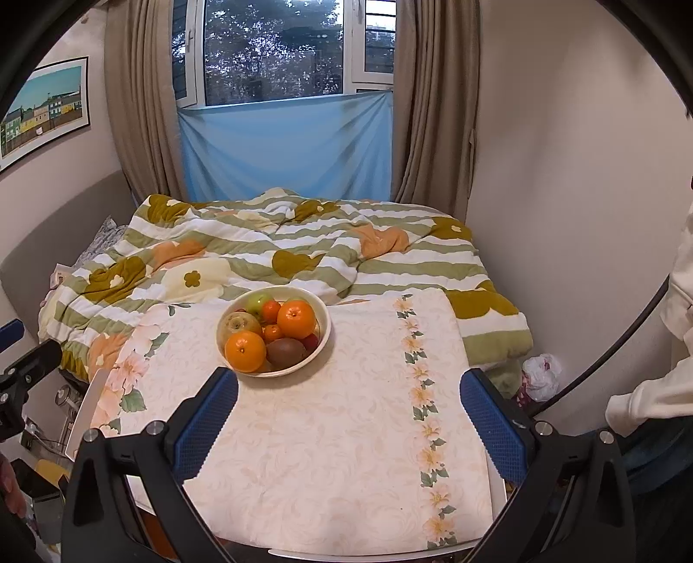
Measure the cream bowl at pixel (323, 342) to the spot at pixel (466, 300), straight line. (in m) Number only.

0.446

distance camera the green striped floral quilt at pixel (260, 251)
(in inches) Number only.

36.4

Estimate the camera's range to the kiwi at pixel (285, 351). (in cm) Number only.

36.5

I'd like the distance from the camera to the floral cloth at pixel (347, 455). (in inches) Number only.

11.8

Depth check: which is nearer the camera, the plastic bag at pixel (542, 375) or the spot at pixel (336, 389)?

spot at pixel (336, 389)

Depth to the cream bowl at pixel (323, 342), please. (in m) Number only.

0.398

